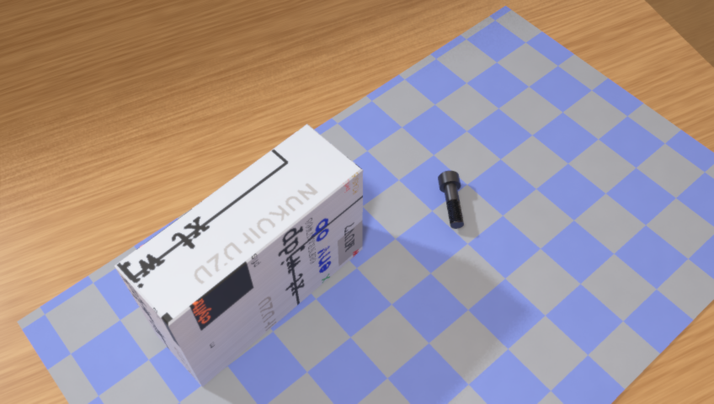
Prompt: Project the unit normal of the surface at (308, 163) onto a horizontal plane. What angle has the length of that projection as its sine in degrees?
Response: roughly 0 degrees

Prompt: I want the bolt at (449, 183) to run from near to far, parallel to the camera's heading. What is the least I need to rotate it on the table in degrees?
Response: roughly 4 degrees

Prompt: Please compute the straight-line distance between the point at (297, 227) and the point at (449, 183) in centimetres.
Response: roughly 12.0 cm

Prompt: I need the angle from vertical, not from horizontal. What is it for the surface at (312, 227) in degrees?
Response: roughly 0 degrees

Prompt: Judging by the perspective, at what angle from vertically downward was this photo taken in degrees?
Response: roughly 33 degrees

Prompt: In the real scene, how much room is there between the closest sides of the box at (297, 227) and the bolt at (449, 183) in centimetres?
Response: roughly 5.0 cm

